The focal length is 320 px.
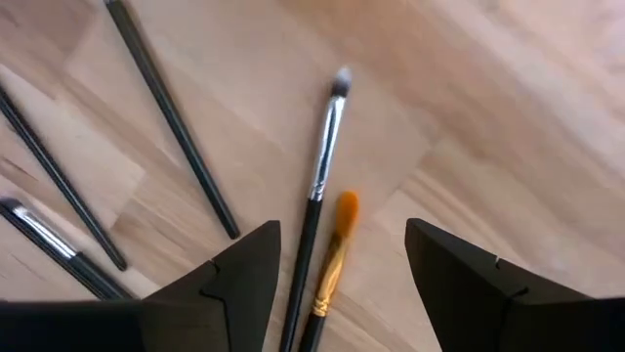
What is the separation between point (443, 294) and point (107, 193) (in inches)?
5.55

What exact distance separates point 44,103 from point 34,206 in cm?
4.8

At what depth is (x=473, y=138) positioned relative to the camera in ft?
0.407

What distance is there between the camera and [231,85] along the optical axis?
0.413 ft

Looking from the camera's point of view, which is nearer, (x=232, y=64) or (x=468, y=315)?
(x=468, y=315)

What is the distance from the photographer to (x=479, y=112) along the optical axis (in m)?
0.122

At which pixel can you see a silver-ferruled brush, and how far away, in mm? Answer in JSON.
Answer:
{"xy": [325, 160], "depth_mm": 129}

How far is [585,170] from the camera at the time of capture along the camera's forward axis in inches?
4.86

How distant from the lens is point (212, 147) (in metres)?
0.132

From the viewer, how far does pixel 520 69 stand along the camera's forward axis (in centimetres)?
11.7

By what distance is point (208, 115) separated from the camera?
129 mm

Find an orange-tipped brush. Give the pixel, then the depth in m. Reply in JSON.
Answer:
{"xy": [340, 240], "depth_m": 0.136}

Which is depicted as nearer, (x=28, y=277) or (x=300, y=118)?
(x=300, y=118)

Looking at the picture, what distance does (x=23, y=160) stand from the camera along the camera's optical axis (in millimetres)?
139

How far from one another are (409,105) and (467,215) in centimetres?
5.2

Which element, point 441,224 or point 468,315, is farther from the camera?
point 441,224

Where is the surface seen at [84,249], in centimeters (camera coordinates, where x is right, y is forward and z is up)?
(-10.9, 14.6, -3.4)

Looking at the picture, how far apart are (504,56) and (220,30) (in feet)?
0.355

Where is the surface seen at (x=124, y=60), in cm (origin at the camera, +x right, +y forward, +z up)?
(-7.9, 12.6, 4.7)
